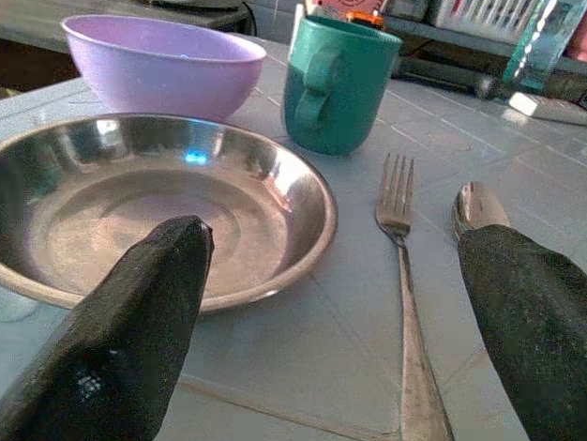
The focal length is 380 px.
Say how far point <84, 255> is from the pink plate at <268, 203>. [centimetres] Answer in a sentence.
I don't see the pink plate anywhere in the frame.
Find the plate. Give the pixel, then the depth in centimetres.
<162, 210>, 19.7 cm
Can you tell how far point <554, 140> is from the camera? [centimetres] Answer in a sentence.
From where the picture was taken, point <554, 140> is about 50.4 cm away.
